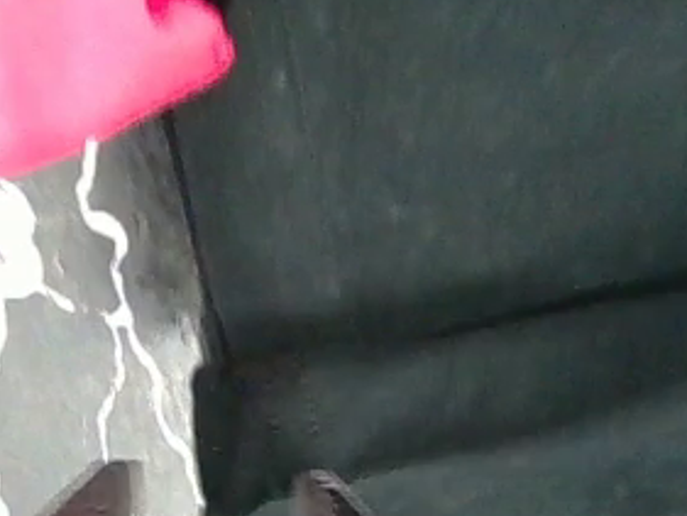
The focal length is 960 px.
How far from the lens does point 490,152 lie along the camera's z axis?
157 mm

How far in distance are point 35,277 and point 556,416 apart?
0.097m

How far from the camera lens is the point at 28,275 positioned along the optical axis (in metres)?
0.163

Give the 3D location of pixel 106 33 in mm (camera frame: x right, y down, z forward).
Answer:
(-27, -25, 109)

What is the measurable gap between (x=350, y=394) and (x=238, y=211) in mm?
41

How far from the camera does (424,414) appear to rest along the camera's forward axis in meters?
0.177

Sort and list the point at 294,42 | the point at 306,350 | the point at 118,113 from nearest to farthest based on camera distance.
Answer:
the point at 118,113, the point at 294,42, the point at 306,350

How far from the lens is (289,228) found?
161mm

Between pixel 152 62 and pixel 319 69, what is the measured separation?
4.1 centimetres

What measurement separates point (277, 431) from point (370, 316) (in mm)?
30

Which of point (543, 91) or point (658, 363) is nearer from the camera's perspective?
point (543, 91)

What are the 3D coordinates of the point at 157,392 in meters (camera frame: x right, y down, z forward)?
(-0.035, 0.025, 0.174)

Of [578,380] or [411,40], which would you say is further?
[578,380]

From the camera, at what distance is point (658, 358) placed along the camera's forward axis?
173 mm

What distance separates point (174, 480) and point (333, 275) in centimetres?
5.4

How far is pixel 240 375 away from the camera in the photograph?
173 mm

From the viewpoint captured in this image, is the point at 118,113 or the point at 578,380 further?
the point at 578,380

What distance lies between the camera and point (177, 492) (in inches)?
7.23

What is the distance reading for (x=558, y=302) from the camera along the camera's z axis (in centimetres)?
16.8

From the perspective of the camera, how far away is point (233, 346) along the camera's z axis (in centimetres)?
17.0

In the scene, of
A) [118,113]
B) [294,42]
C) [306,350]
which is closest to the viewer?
[118,113]

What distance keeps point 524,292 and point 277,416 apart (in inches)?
1.95

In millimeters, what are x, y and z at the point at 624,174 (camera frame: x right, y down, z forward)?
(44, -13, 158)
